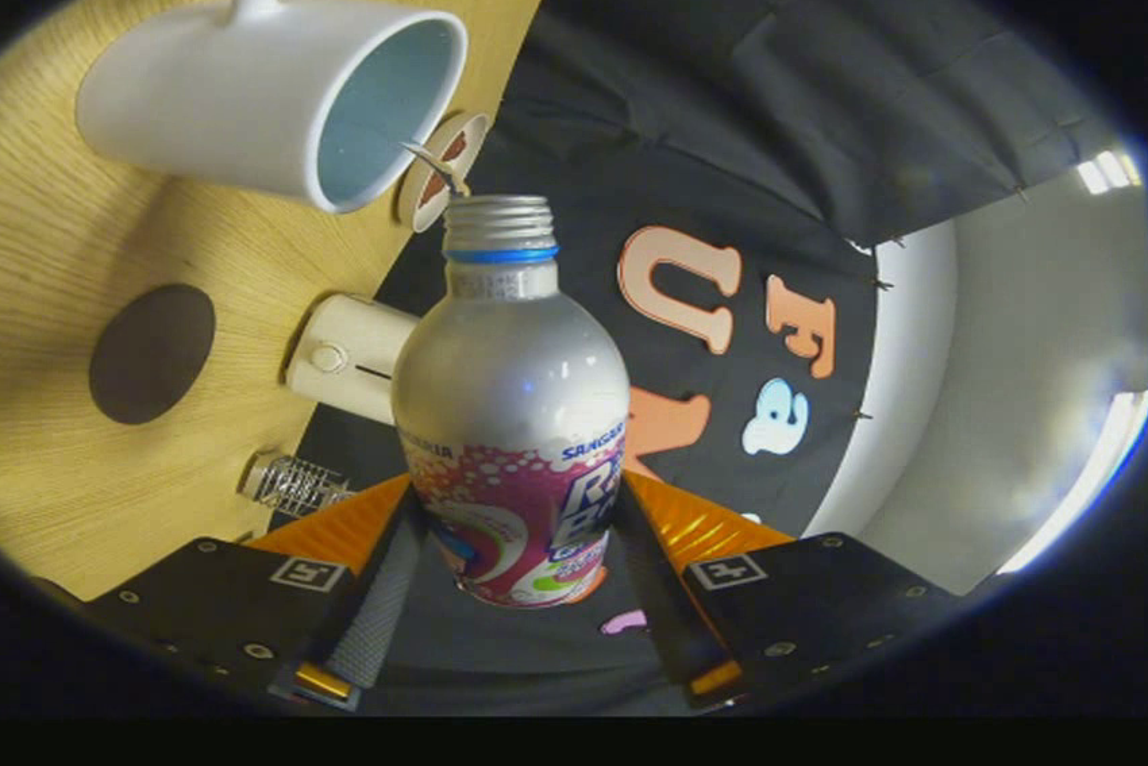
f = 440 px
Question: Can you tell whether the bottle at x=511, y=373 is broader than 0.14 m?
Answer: no

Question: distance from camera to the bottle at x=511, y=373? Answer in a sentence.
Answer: In this image, the depth of the bottle at x=511, y=373 is roughly 9.7 cm.

